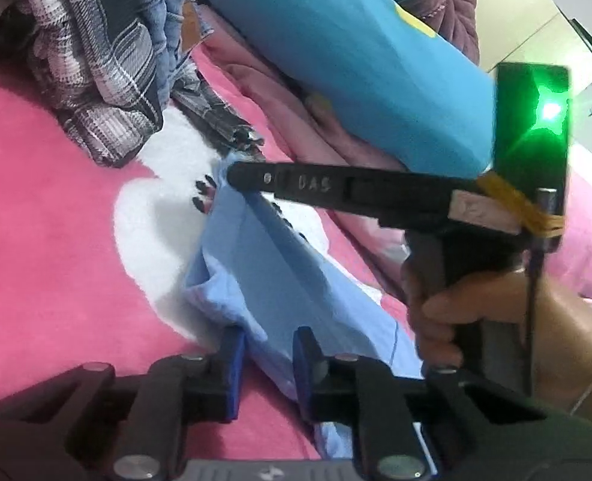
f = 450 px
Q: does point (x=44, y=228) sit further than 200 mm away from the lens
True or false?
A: false
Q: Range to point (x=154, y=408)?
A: approx. 79 mm
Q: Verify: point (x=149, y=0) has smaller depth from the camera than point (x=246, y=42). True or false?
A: true
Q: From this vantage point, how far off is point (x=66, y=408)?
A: approx. 73 mm
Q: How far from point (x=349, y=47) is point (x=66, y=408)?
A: approx. 418 mm
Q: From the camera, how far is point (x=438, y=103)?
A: approx. 407 mm
